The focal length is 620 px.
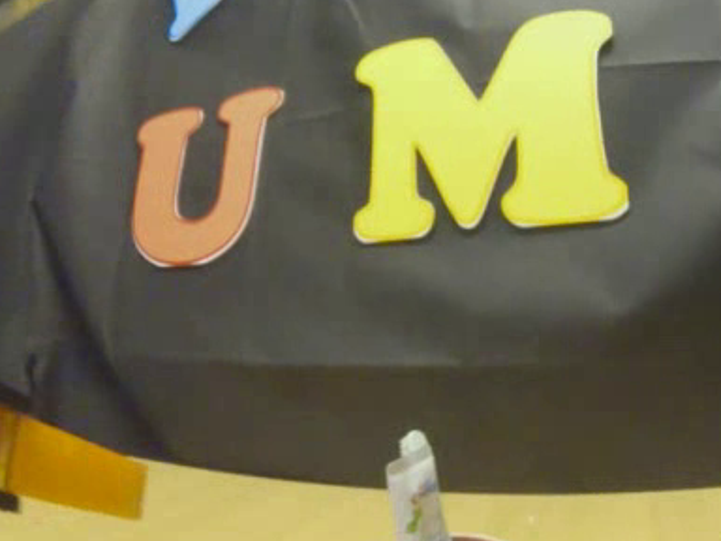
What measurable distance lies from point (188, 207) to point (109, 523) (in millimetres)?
587

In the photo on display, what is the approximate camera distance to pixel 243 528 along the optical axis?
63.0cm

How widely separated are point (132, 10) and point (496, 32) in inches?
38.39

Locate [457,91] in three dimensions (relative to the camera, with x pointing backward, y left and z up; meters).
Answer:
(-0.785, -0.118, 0.276)

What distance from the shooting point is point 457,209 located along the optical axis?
29.75 inches

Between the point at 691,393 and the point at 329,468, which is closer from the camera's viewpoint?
the point at 691,393

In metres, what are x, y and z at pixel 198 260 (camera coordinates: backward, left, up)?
(-0.978, 0.274, 0.020)

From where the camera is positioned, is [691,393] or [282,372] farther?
[282,372]

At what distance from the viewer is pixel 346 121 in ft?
2.874

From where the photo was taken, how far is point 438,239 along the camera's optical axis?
761mm

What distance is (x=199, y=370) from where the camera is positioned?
3.006ft

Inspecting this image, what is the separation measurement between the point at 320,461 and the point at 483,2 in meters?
0.763

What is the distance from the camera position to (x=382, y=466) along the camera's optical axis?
0.751 metres

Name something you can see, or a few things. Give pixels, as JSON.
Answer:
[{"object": "toothpaste tube", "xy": [421, 511]}]

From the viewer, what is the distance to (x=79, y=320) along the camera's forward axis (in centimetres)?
111.6

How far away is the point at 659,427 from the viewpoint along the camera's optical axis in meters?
0.593

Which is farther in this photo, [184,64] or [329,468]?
[184,64]

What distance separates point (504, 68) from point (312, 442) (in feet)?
2.040
